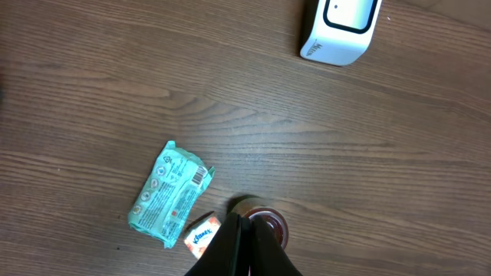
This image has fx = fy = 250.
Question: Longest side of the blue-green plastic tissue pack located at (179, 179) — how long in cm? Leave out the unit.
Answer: 11.5

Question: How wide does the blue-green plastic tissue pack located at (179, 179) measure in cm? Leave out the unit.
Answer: 6.7

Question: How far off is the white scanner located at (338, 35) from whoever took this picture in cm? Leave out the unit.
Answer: 33.9

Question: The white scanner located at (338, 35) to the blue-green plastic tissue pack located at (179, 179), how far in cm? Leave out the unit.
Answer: 29.0

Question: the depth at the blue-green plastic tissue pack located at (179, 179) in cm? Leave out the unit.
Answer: 33.2

